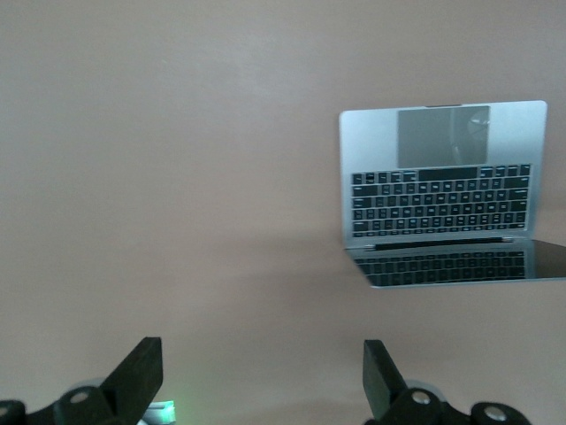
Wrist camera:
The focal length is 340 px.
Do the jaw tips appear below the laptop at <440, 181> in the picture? yes
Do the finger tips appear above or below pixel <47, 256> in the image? below
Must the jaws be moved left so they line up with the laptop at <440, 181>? no
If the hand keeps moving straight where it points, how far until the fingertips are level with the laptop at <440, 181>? 0.366 meters
